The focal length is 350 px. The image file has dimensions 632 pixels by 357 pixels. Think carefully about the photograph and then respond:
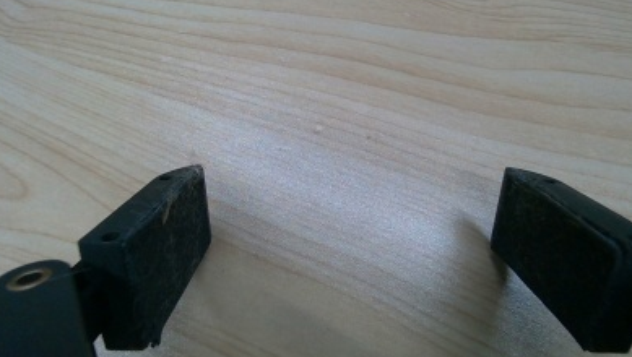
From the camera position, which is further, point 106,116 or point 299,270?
point 106,116

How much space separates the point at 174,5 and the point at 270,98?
63 millimetres

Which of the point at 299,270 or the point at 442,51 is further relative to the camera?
the point at 442,51

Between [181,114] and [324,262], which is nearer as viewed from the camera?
[324,262]

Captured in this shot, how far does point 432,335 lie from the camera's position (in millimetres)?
91

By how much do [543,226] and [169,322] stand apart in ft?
0.305

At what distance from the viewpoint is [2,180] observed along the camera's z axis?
0.357ft

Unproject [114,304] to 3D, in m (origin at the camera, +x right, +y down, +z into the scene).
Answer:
(-0.034, 0.021, 0.060)

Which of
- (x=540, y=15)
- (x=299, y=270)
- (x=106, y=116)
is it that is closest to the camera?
(x=299, y=270)

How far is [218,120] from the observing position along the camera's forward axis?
12.0cm

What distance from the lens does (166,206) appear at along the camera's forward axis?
2.78 inches

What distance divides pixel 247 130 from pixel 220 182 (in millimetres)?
20

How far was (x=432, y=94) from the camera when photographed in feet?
0.413

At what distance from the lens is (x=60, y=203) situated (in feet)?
0.347

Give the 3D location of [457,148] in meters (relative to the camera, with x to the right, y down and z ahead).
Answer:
(0.047, -0.010, 0.116)

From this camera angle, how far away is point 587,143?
0.118m

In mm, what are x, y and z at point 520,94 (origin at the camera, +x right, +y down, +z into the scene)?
(75, -31, 126)

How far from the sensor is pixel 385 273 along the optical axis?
3.87 inches

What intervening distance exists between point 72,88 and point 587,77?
189mm

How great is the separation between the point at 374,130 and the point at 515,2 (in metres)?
0.093

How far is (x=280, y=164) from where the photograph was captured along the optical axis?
11.3cm

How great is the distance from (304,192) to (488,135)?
6.6 cm

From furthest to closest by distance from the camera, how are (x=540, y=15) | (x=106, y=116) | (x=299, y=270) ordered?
(x=540, y=15), (x=106, y=116), (x=299, y=270)
